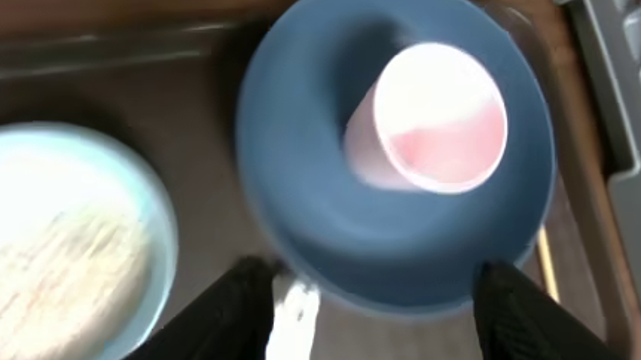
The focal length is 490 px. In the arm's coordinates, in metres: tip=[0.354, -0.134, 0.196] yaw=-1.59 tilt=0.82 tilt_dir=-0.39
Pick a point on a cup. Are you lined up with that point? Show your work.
Cup: pixel (433, 124)
Spot straight below the gripper: (237, 262)
Gap right in the image ~ 0.080 m
Gap up in the image ~ 0.069 m
Image right, in the arm's axes = (cos(yaw), sin(yaw)) = (cos(-1.59), sin(-1.59)) = (-0.019, -1.000)
Image up, in the arm's axes = (-sin(yaw), cos(yaw)) = (1.000, -0.019)
Move = gap right * image right + gap up * image up = 0.080 * (-0.019, -1.000) + 0.069 * (1.000, -0.019) = (0.067, -0.081) m
Goal = tip + move = (0.354, -0.134) + (0.067, -0.081) = (0.421, -0.215) m
Distance to move = sqrt(0.067**2 + (-0.081)**2) = 0.105 m
Lined up (within 0.02 m)? 0.105 >= 0.02, so no
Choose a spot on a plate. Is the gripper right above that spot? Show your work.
Plate: pixel (307, 109)
Spot straight below the gripper: (237, 262)
Gap right in the image ~ 0.034 m
Gap up in the image ~ 0.094 m
Image right, in the arm's axes = (cos(yaw), sin(yaw)) = (cos(-1.59), sin(-1.59)) = (-0.019, -1.000)
Image up, in the arm's axes = (-sin(yaw), cos(yaw)) = (1.000, -0.019)
Move = gap right * image right + gap up * image up = 0.034 * (-0.019, -1.000) + 0.094 * (1.000, -0.019) = (0.093, -0.036) m
Goal = tip + move = (0.354, -0.134) + (0.093, -0.036) = (0.447, -0.170) m
Distance to move = sqrt(0.093**2 + (-0.036)**2) = 0.100 m
Lined up (within 0.02 m)? 0.100 >= 0.02, so no
